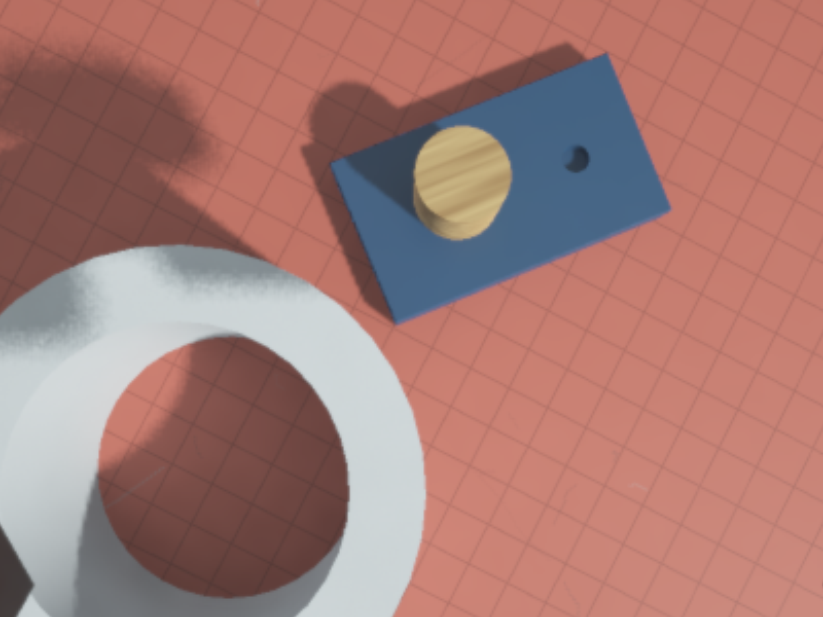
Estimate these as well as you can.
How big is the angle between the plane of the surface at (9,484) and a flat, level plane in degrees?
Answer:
Roughly 88°
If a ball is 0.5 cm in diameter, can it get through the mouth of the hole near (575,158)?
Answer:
Yes
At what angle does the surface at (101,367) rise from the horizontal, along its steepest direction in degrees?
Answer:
Roughly 90°
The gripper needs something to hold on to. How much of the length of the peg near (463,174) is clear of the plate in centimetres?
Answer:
Roughly 2.0 cm
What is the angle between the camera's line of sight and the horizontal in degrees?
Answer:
Roughly 84°
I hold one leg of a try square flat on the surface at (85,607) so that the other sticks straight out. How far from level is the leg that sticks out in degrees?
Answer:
Roughly 0°
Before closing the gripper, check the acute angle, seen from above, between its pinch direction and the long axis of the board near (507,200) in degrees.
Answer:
Roughly 22°
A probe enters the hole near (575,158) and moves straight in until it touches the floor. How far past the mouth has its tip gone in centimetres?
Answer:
Roughly 0.4 cm
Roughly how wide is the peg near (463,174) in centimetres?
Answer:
Roughly 2.4 cm
